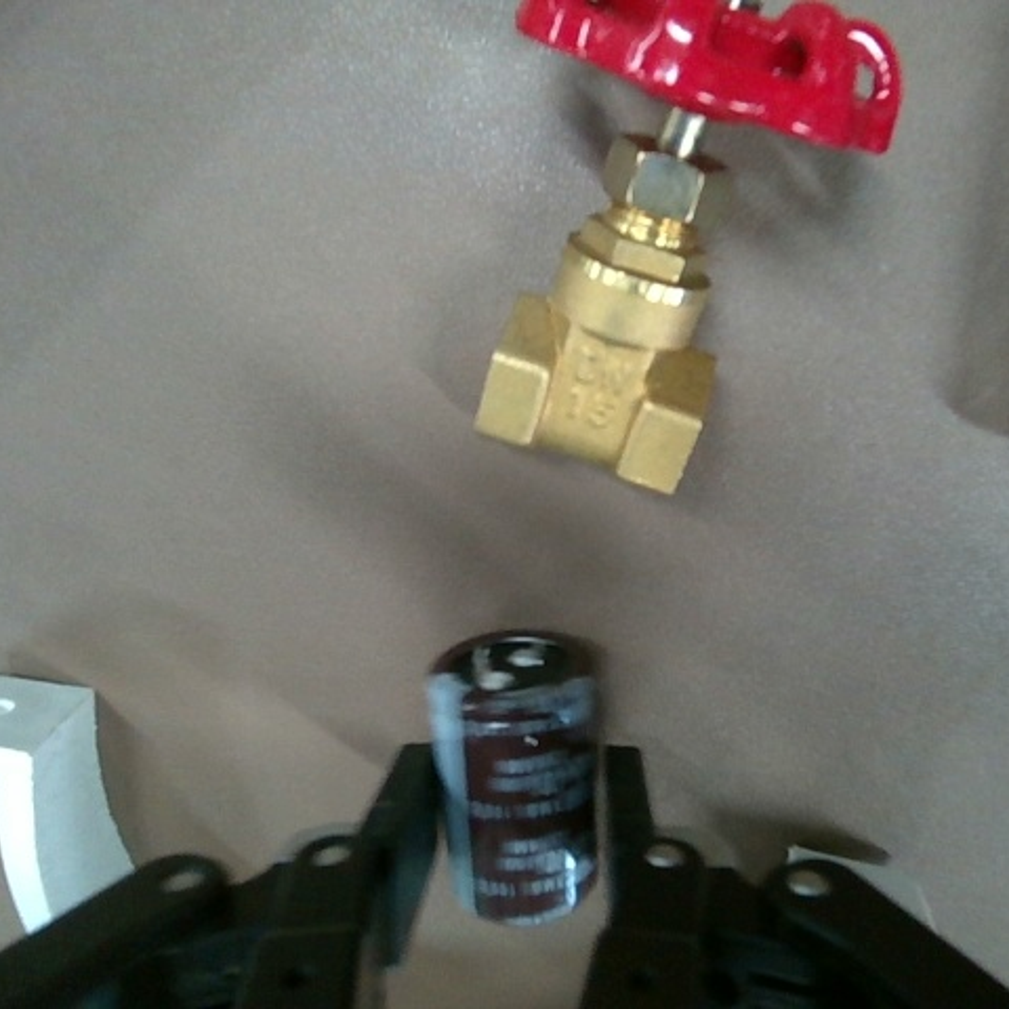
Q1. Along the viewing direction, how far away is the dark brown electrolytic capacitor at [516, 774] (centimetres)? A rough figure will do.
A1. 14cm, roughly.

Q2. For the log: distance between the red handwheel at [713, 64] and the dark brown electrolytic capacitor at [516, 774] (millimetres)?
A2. I'd say 109mm.

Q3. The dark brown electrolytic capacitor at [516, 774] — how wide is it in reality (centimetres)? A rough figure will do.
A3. 3cm

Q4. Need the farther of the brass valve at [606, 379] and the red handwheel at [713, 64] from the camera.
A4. It would be the brass valve.

